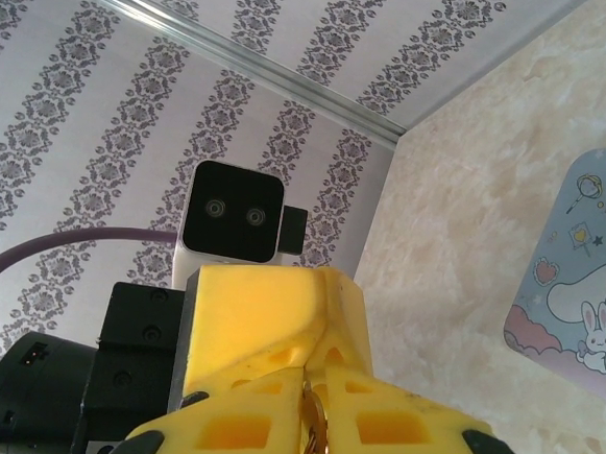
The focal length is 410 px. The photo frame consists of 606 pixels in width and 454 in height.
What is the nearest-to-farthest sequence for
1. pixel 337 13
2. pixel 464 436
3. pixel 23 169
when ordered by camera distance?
1. pixel 464 436
2. pixel 337 13
3. pixel 23 169

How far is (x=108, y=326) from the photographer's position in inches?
5.70

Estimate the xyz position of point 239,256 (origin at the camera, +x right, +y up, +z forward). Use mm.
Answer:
(-27, -13, 179)

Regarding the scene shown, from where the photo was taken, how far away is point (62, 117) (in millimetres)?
718

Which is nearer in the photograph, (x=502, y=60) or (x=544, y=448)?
(x=544, y=448)

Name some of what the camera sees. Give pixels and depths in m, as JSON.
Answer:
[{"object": "tin", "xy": [595, 280], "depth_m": 0.205}]

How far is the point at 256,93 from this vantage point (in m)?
0.817

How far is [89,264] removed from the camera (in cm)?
69.5

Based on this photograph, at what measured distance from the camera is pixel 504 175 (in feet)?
1.444

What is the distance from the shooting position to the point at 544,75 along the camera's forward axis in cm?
44.1

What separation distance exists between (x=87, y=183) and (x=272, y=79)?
0.392 m

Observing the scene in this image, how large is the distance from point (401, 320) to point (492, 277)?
164mm

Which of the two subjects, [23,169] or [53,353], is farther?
[23,169]

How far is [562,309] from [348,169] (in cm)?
65.2

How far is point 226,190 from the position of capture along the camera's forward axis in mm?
184

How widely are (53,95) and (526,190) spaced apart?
2.471 ft

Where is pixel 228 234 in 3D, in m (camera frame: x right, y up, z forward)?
(-0.032, -0.003, 0.180)

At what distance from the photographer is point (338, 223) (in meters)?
0.821
